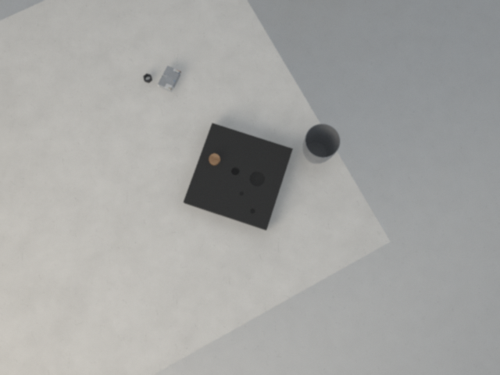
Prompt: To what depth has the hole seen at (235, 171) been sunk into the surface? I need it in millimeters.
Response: 13 mm

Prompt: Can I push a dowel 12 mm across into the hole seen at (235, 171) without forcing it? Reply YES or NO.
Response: YES

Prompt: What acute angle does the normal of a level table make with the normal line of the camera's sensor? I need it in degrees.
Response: 11°

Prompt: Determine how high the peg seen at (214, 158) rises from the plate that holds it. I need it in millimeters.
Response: 9 mm

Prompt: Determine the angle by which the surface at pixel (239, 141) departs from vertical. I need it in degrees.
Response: 90°

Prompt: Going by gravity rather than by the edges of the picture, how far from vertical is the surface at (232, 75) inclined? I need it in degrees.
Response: 90°

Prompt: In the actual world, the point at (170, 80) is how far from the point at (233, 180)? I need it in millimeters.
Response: 295 mm

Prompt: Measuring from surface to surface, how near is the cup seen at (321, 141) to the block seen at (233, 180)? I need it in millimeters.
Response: 23 mm

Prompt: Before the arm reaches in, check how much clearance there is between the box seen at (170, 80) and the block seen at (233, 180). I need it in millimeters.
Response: 133 mm

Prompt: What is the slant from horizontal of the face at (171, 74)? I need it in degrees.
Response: 0°

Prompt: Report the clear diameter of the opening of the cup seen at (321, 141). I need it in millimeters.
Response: 74 mm

